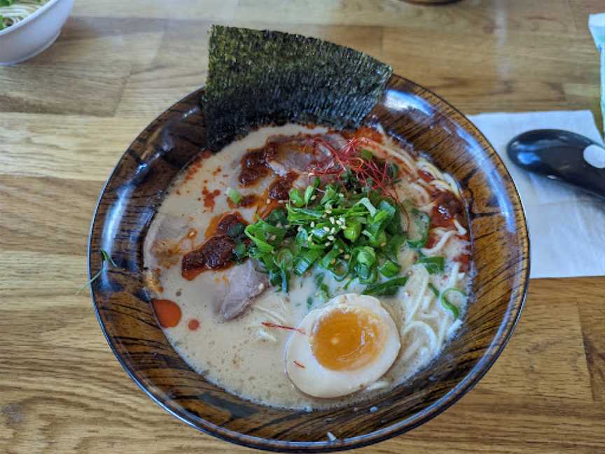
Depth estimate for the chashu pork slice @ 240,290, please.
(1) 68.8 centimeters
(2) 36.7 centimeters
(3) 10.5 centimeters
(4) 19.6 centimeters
2
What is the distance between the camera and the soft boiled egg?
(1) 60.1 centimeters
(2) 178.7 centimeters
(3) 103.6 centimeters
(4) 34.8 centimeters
4
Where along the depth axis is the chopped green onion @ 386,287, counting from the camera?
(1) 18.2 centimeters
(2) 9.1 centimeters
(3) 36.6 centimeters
3
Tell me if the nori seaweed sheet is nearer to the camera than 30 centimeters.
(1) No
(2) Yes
1
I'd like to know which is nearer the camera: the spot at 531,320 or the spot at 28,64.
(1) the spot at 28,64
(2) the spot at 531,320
2
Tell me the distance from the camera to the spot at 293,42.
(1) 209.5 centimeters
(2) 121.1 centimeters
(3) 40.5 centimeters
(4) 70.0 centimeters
3
